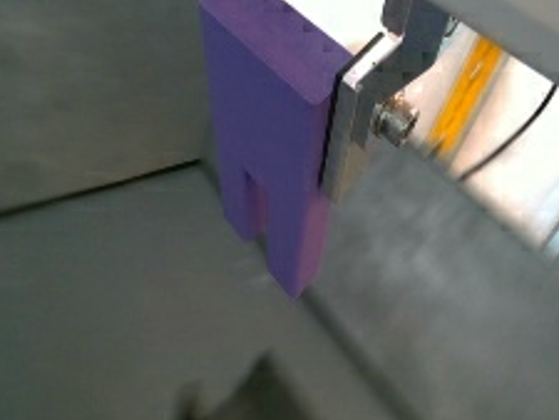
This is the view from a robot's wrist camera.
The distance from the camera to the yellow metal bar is 48.1 cm.
